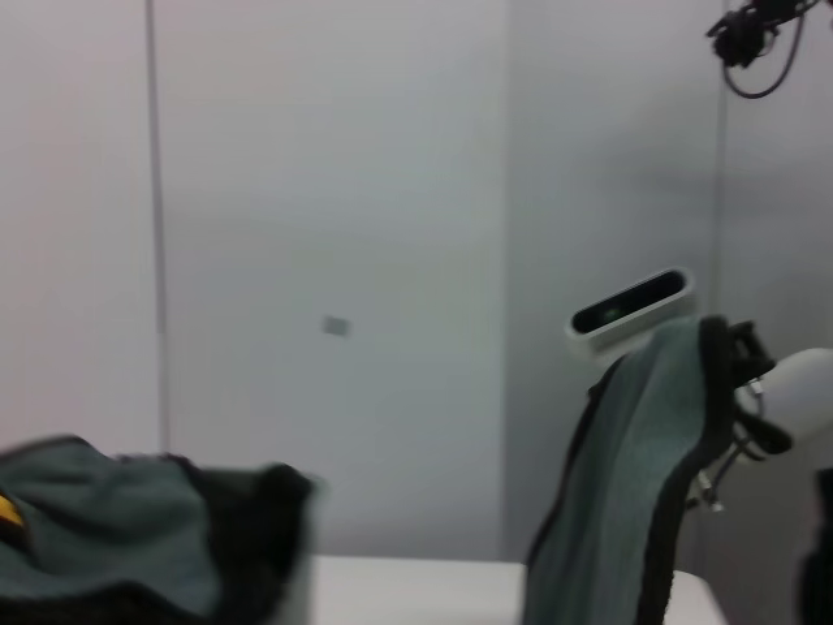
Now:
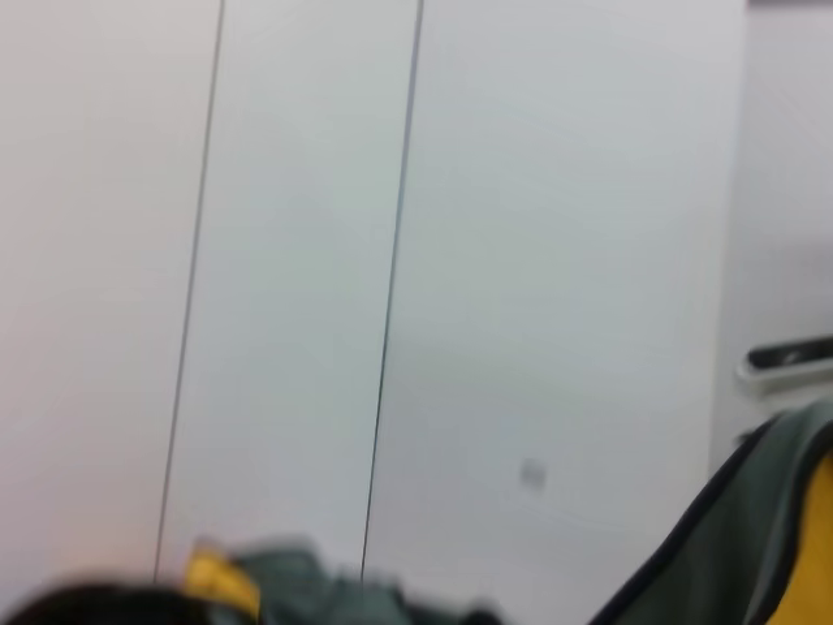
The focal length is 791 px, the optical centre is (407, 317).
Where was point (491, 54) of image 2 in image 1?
out of view
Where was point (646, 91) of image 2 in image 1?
out of view
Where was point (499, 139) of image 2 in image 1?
out of view
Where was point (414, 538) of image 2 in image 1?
[218, 398]
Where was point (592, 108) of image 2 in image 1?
out of view
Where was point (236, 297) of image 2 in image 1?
out of view
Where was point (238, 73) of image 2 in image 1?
out of view
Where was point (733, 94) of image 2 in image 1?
out of view
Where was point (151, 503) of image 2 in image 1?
out of view
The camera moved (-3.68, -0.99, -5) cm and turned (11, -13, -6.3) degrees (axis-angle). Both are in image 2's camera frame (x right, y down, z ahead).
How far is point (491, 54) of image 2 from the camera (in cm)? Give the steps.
Match in image 1: out of view, so can't triangulate
Depth by eye ≈ 95.2 cm
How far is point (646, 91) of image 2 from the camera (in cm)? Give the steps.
Match in image 1: out of view, so can't triangulate
Depth by eye ≈ 92.8 cm
